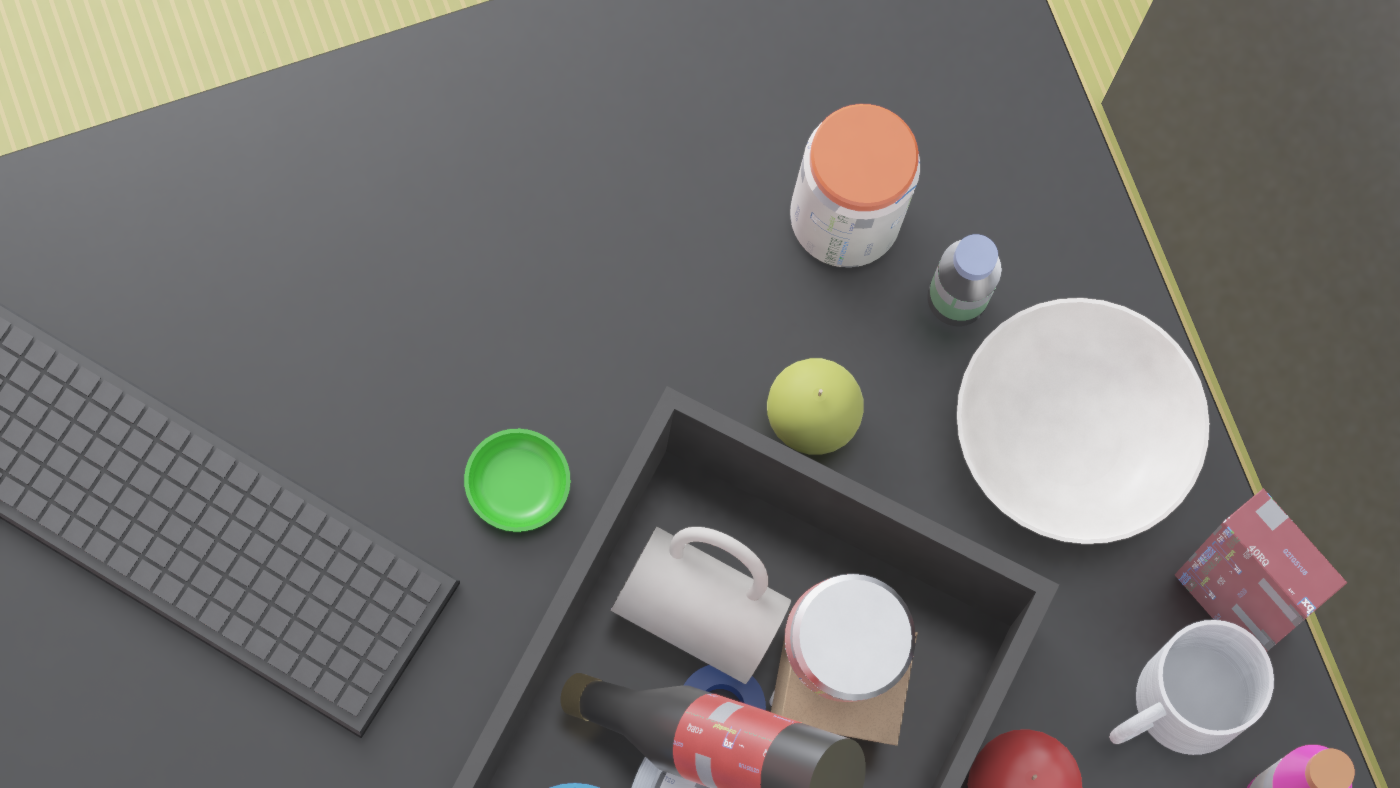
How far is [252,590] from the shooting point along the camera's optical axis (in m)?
2.336

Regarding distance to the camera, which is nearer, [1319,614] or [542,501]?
[542,501]

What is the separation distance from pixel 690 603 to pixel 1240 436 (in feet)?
3.749

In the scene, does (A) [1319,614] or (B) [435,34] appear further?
(A) [1319,614]

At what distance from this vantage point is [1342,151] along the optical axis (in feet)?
9.051

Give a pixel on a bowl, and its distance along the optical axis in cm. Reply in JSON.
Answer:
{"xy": [517, 480], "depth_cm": 237.9}

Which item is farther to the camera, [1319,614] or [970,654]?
[1319,614]

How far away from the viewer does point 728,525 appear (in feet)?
7.811

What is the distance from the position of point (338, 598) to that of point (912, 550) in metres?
0.404

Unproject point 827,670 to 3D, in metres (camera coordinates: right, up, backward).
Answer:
(0.086, -0.186, -2.234)

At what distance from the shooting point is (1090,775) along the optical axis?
2.351 metres

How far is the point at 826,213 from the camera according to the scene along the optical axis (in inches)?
92.13

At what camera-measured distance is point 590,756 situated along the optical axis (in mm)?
2330

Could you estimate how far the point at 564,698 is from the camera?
2.290 metres

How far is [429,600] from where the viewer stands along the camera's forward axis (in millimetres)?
2339

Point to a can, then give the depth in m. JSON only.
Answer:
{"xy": [850, 638], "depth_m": 2.240}

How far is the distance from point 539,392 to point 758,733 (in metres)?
0.354

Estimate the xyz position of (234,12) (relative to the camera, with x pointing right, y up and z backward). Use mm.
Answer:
(-467, 382, -3338)

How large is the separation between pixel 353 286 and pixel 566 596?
0.320 meters
